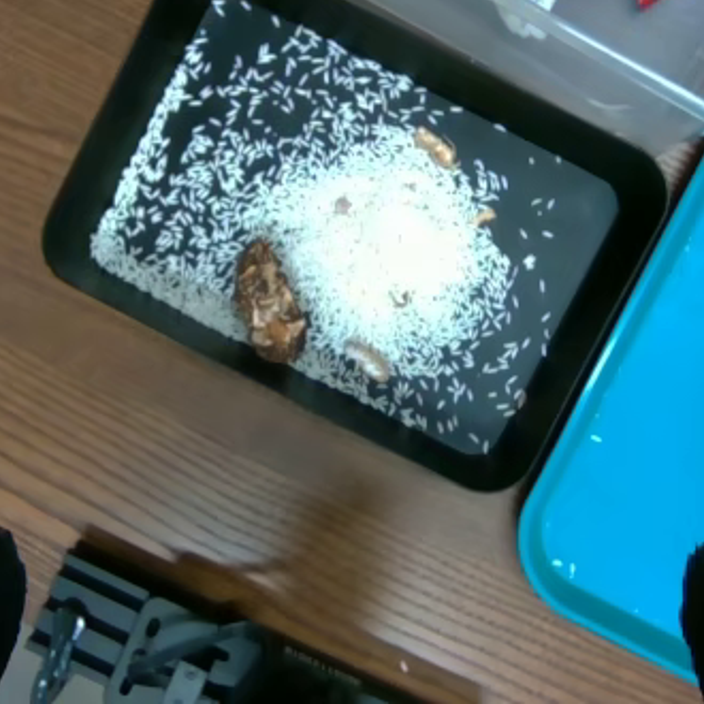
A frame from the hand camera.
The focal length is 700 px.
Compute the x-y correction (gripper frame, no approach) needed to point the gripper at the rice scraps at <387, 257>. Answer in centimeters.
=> Right by 1.7 cm and down by 6.1 cm
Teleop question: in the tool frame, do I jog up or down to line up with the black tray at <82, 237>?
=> Down
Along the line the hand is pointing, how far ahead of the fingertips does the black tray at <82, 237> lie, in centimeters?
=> 28.7 cm
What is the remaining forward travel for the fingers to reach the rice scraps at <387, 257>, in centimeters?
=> 28.2 cm
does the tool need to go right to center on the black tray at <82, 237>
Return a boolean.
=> False
